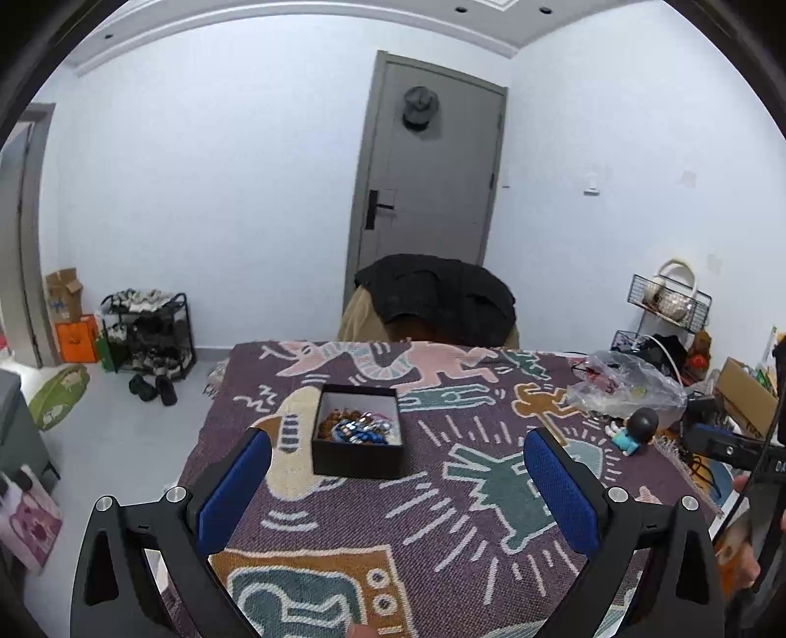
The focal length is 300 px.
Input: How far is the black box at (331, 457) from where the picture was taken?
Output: I'd say 31.7 cm.
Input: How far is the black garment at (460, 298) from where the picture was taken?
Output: I'd say 86.5 cm.
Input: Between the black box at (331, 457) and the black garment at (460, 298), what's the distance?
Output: It comes to 65.9 cm.
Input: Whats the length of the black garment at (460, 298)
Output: Around 49.5 cm long.
